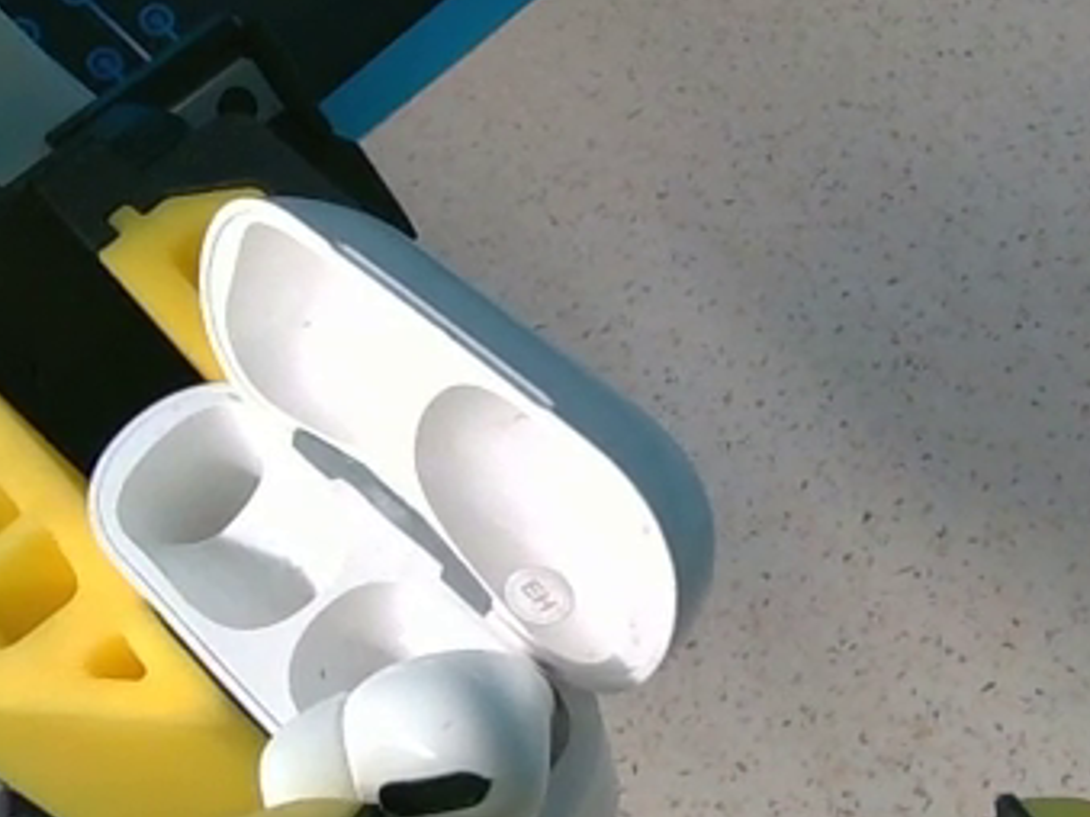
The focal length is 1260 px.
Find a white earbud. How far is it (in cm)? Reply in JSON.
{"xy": [438, 741], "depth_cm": 9.4}
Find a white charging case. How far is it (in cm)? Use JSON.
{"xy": [400, 484], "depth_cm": 11.0}
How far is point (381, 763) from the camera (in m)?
0.095
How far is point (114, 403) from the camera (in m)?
0.175
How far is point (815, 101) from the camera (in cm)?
54.3
